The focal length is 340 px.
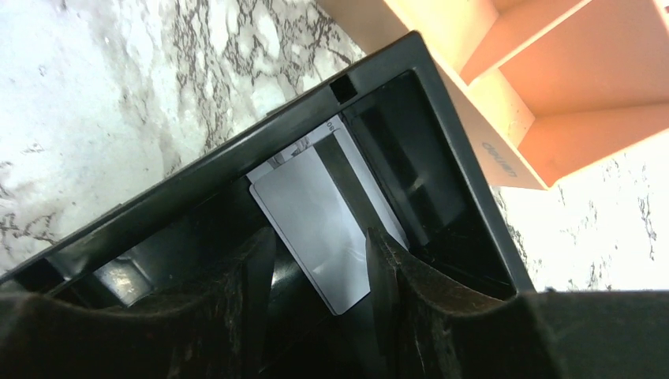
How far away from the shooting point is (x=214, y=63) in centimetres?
15.9

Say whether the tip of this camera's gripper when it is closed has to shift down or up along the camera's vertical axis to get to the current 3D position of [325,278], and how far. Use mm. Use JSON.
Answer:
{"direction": "down", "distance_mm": 28}

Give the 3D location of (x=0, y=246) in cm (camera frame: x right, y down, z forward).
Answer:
(-13.5, 2.2, 13.6)

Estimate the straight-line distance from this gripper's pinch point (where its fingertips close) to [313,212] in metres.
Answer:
0.028

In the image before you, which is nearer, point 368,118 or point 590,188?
point 368,118

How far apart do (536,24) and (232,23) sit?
0.458 feet

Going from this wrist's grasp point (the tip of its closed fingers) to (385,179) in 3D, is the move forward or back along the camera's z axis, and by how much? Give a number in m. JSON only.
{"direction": "forward", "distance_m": 0.027}

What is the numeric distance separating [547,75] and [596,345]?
21.7 cm

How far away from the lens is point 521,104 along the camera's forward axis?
23.2 centimetres

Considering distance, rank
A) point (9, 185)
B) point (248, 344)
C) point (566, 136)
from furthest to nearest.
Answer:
point (566, 136) → point (9, 185) → point (248, 344)

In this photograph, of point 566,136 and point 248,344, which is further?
point 566,136

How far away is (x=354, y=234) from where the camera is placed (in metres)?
0.185

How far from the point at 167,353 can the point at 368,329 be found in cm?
13.6

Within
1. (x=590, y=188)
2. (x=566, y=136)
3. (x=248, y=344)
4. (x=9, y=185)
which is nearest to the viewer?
(x=248, y=344)

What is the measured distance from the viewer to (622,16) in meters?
0.150

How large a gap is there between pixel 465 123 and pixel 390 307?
0.126 m

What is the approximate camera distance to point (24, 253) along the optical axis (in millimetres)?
139

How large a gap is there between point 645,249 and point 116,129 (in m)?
0.425

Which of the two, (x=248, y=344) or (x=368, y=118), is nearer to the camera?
(x=248, y=344)

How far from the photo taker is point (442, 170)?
130 mm

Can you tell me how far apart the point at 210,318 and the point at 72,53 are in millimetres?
135

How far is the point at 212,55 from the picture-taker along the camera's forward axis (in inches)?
6.26

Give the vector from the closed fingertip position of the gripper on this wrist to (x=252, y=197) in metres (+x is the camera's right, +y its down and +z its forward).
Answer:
(-0.035, -0.016, 0.018)

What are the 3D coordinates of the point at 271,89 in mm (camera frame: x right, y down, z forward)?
(-33, -51, 171)

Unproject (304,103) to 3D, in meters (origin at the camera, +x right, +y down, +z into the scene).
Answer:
(-0.009, -0.025, 0.098)

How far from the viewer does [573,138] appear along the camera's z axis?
20.4 centimetres

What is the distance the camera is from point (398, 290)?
0.084 metres
